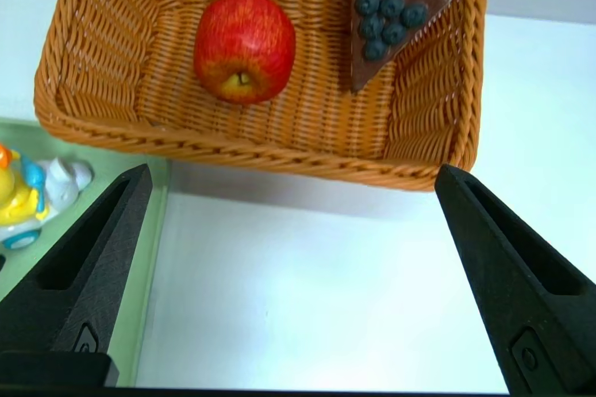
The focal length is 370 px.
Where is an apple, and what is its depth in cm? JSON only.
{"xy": [245, 34], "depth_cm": 25.1}
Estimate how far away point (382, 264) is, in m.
0.310
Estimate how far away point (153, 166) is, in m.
0.328
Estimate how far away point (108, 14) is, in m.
0.294
